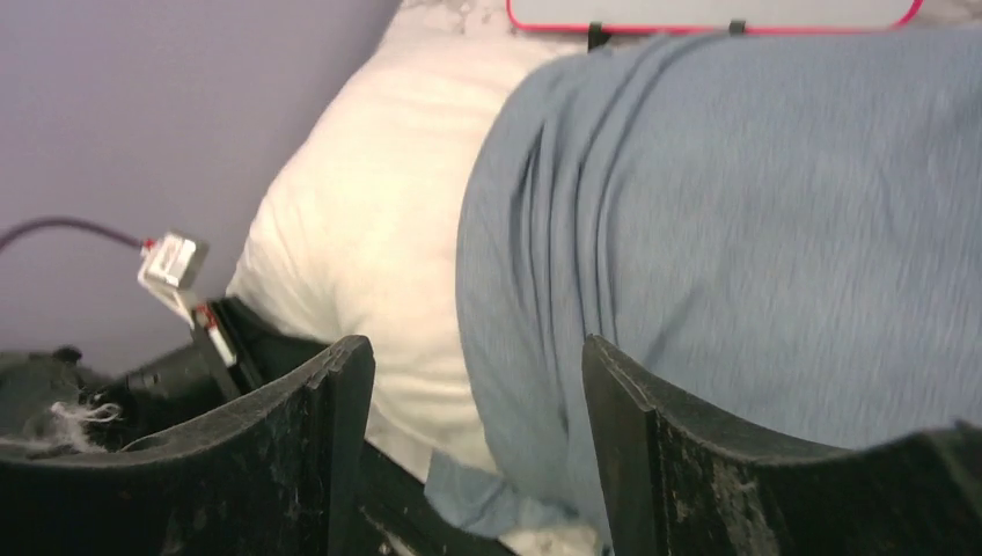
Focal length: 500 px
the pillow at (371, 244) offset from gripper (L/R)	left 79 mm
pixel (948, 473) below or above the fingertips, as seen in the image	below
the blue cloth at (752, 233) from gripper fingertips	151 mm
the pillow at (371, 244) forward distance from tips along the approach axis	159 mm
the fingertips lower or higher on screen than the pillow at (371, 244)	lower
